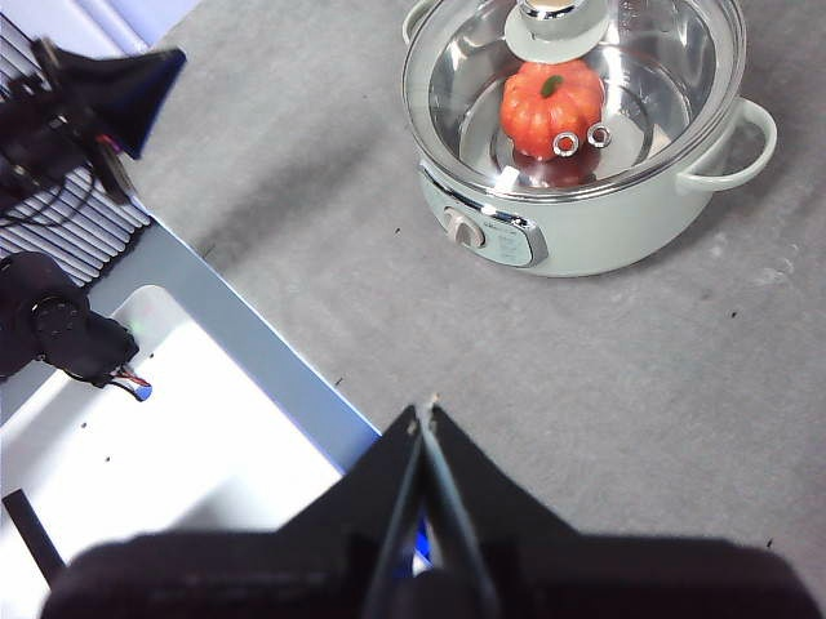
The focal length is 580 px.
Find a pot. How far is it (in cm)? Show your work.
Location: (591, 212)
Edge pixels: (414, 137), (776, 137)
Size in pixels = 776 - 414 = 362 px
Real size ≈ 24.1 cm
Depth = focal length * real size / size in pixels = 580 * 24.1 / 362 = 38.6 cm
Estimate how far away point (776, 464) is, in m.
0.405
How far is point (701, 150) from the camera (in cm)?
37.6
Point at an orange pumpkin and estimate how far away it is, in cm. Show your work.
Location: (551, 99)
Edge pixels: (501, 112), (601, 107)
Size in pixels = sqrt((601 - 501)^2 + (112 - 107)^2) = 100 px
Real size ≈ 7.7 cm
Depth = focal length * real size / size in pixels = 580 * 7.7 / 100 = 44.7 cm
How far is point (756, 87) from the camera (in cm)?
52.1
